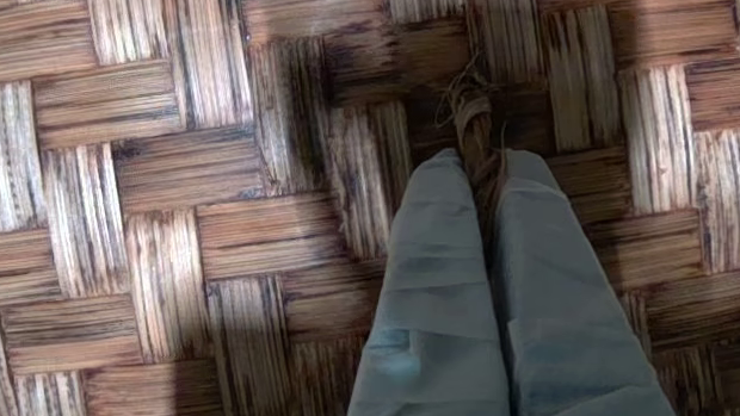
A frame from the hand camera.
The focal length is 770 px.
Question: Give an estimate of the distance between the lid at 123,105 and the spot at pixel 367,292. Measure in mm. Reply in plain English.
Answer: Around 53 millimetres.

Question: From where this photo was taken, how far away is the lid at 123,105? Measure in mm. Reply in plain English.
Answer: It's about 134 millimetres away.

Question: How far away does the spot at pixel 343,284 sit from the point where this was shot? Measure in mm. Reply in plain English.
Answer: 138 millimetres.

